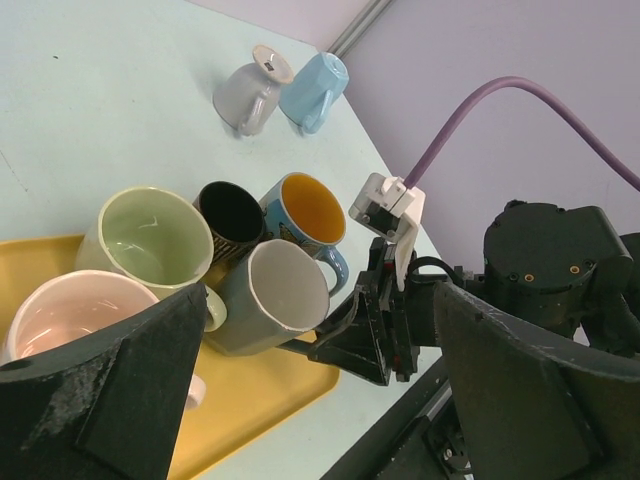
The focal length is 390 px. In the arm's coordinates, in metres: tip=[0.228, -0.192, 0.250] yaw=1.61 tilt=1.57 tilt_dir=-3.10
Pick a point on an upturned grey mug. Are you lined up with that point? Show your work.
Upturned grey mug: at (250, 92)
Where the gripper would land, going straight down: (119, 424)
Offset right in the image ≈ 0.021 m
Offset up in the image ≈ 0.408 m
Image right, in the arm's axes = (cos(yaw), sin(yaw)) = (cos(1.61), sin(1.61)) = (-0.039, 0.999)
Image up, in the arm's axes = (-sin(yaw), cos(yaw)) = (-0.999, -0.039)
Move = offset right × image right + offset up × image up = 0.021 × (-0.039, 0.999) + 0.408 × (-0.999, -0.039) = (-0.408, 0.005) m
Goal = tip + move = (0.228, -0.192) + (-0.408, 0.005) = (-0.180, -0.187) m
Length of the move = √((-0.408)² + 0.005²) = 0.408 m
Lined up (within 0.02 m)? 0.408 ≥ 0.02, so no
